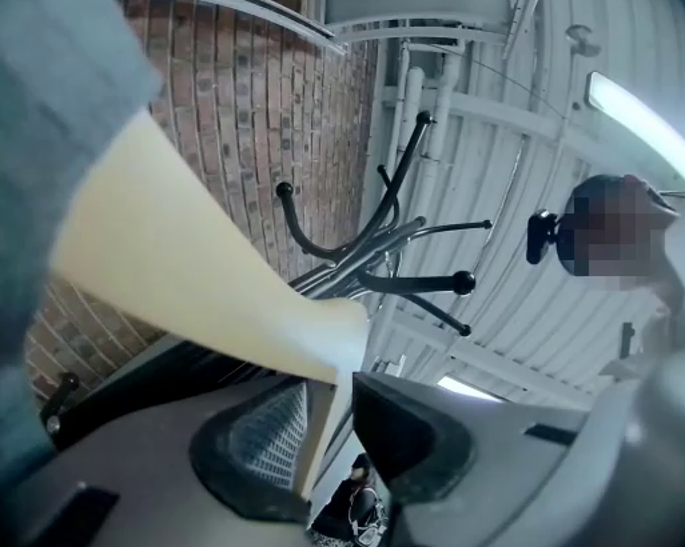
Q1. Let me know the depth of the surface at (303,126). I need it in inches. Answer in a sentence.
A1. The distance between the lens and the surface at (303,126) is 27.4 inches.

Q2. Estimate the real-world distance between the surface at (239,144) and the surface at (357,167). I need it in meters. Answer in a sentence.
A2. Going straight from the surface at (239,144) to the surface at (357,167) covers 0.844 meters.

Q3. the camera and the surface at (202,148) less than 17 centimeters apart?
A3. No.

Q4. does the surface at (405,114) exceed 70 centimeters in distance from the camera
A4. Yes.

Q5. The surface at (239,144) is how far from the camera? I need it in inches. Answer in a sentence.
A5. The depth of the surface at (239,144) is 20.2 inches.

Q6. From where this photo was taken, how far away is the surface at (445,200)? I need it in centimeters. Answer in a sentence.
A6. The depth of the surface at (445,200) is 146.5 centimeters.

